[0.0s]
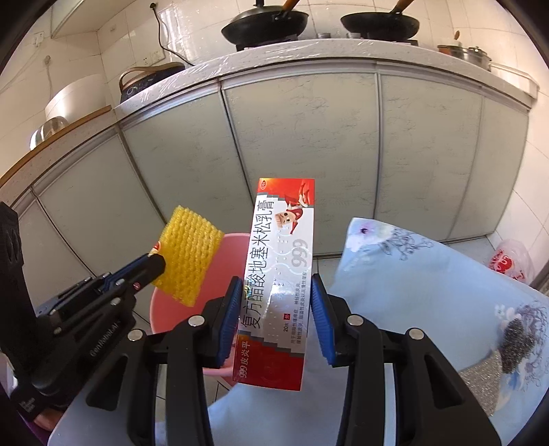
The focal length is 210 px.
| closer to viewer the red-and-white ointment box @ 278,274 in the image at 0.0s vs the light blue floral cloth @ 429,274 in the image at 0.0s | the red-and-white ointment box |
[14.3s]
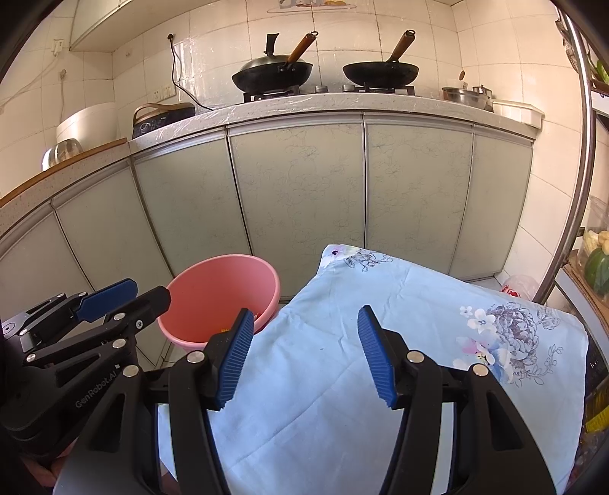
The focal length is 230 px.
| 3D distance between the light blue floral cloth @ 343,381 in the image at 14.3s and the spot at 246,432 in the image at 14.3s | 124 mm |
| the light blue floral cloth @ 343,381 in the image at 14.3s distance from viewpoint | 237 mm |
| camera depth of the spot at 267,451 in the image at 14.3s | 170 mm |
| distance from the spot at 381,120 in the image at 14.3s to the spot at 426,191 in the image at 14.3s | 280 mm |
